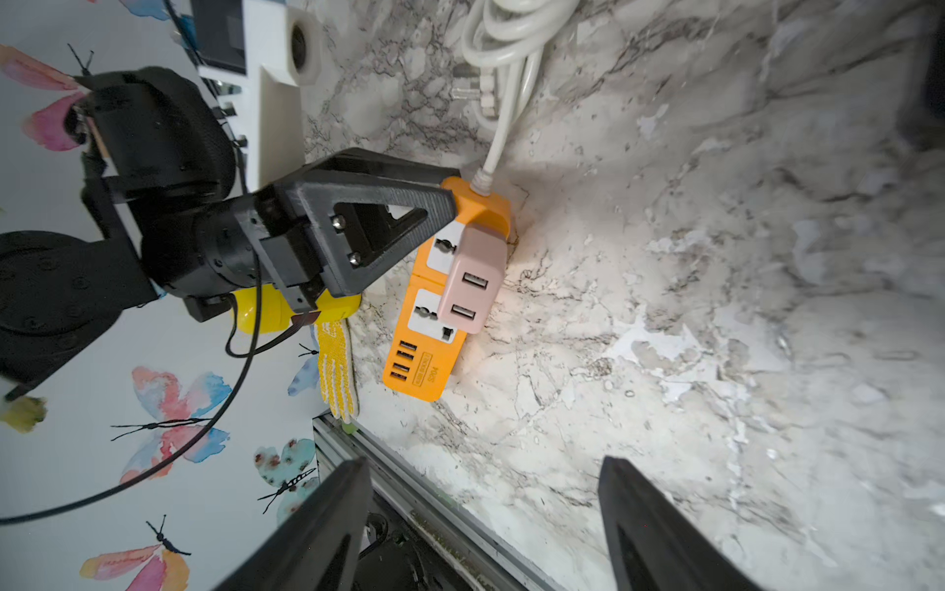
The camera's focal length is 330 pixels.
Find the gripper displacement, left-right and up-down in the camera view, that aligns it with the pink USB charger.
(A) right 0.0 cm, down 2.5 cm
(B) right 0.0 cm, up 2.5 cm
B
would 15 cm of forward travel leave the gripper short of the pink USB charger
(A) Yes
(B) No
B
